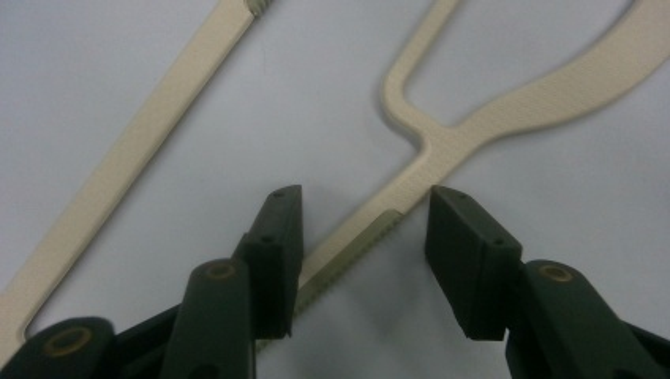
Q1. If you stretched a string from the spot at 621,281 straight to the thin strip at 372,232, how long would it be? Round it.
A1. The distance is about 3 inches.

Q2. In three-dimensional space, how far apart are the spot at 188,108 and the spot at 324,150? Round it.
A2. roughly 2 inches

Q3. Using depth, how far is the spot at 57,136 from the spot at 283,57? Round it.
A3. Straight line: 3 inches.

